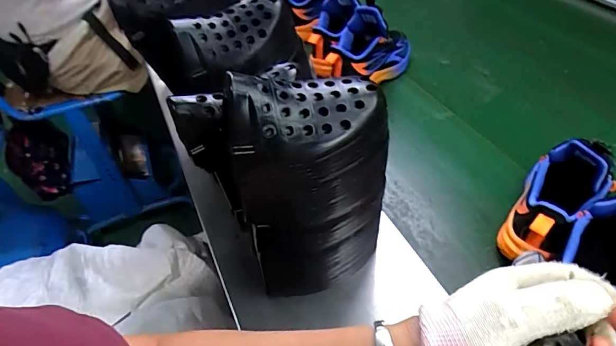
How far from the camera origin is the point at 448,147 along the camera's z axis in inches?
26.63

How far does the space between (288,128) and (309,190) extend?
64mm

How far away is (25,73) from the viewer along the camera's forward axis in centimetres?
107.3

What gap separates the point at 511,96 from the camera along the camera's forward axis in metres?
0.772

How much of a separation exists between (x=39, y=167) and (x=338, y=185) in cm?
123.5

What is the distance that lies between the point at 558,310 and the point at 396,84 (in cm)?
64.9

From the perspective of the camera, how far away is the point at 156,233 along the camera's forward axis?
2.582 ft

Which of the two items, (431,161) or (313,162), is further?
(431,161)

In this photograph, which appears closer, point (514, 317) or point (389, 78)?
point (514, 317)

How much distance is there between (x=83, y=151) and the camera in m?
1.279

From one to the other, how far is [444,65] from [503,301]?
700 mm

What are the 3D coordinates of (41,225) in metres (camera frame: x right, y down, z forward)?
(-0.914, 0.179, 1.379)

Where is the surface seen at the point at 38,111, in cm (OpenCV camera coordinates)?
(-76.5, -17.3, 114.2)

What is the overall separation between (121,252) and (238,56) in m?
0.404

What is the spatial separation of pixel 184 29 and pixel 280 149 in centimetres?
23.7

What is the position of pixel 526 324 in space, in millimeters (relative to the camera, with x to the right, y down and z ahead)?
(114, 79, 209)

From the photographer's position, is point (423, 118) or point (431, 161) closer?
point (431, 161)

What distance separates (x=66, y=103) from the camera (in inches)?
45.53

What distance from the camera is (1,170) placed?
135.0 centimetres

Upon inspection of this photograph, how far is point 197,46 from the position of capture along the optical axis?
497mm

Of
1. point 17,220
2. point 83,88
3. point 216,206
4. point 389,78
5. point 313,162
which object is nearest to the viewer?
point 313,162

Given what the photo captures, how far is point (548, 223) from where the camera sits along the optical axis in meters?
0.438

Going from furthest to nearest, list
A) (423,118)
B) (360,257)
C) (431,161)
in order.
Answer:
(423,118)
(431,161)
(360,257)
